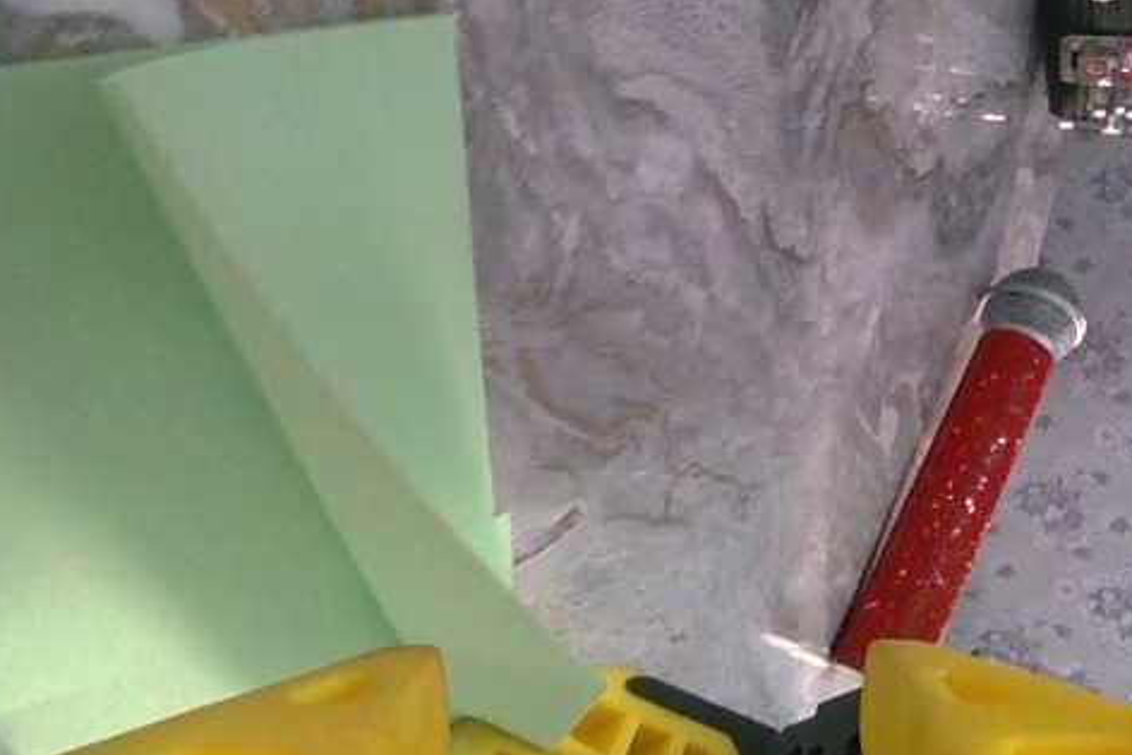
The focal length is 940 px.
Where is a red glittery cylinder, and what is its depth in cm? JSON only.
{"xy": [910, 590], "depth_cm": 42.3}
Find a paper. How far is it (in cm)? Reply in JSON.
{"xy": [111, 545], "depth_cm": 13.3}
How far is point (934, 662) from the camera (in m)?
0.083
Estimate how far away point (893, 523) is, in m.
0.460
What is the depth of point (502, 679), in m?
0.189
